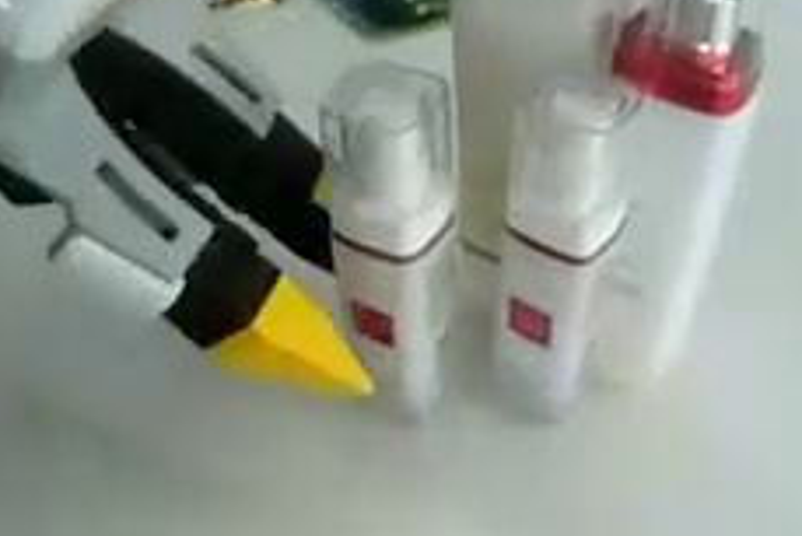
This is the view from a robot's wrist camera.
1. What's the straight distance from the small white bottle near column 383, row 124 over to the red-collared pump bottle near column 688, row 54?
7.8 cm
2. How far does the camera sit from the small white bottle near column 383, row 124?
17.1 cm
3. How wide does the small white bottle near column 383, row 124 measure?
3.2 cm
